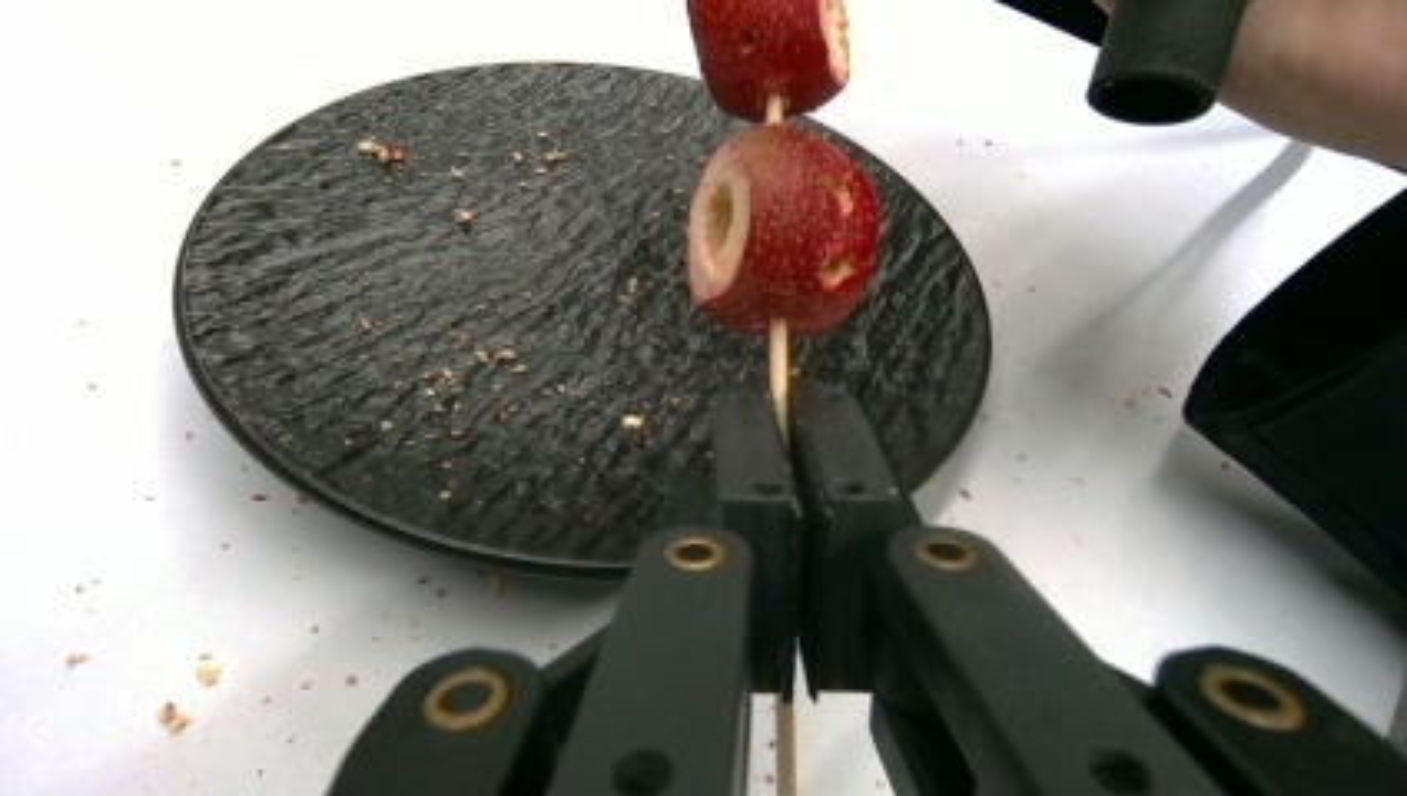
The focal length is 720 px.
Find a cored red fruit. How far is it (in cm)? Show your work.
Location: (784, 207)
Edges: (783, 127), (783, 320)
Apparent span = 320 - 127 = 193 px
Actual span: about 2.5 cm
Distance from the camera = focal length * actual span / apparent span = 720 * 2.5 / 193 = 9.3 cm
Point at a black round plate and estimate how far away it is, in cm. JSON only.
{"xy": [462, 373], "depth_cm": 17.1}
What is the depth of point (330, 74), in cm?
27.8
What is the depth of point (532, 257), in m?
0.208
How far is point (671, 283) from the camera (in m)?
0.210
